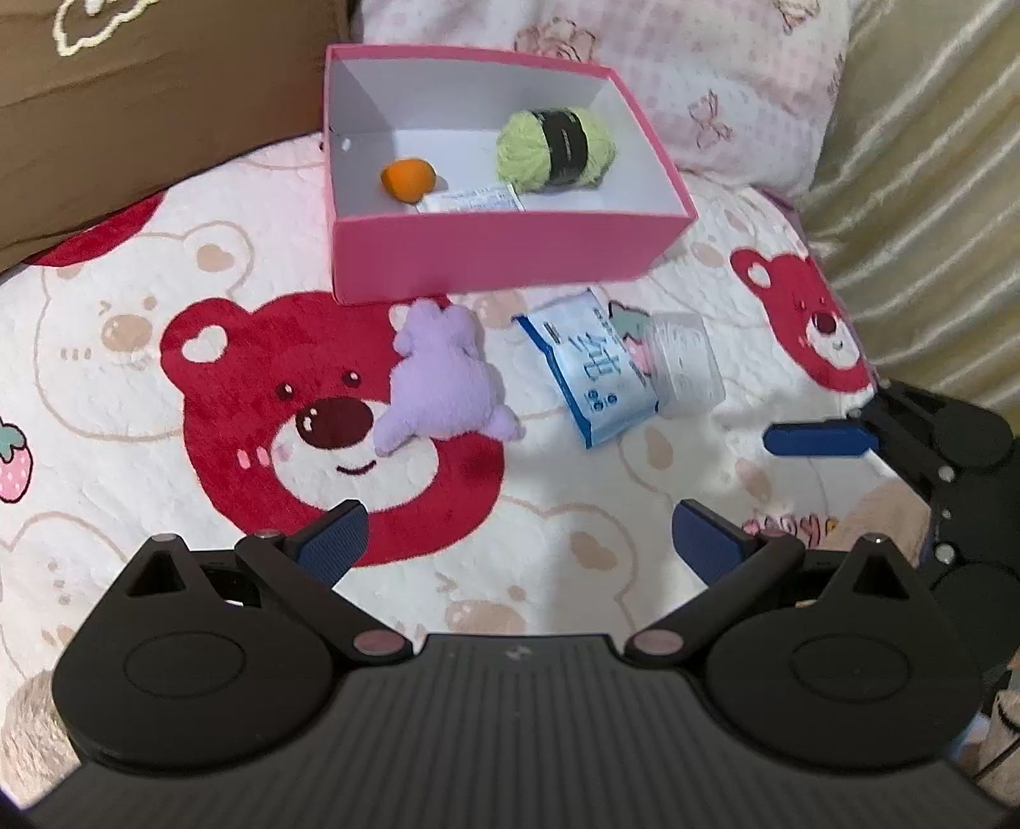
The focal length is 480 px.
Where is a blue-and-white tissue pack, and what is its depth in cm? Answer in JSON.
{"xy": [607, 393], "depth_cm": 36.6}
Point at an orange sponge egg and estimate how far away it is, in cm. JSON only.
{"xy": [408, 180], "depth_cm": 36.6}
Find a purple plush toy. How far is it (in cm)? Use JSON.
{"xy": [444, 393], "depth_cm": 31.4}
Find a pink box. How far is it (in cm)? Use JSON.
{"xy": [440, 104], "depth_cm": 39.2}
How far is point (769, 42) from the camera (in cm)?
39.6
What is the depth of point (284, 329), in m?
0.32
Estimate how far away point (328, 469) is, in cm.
30.2
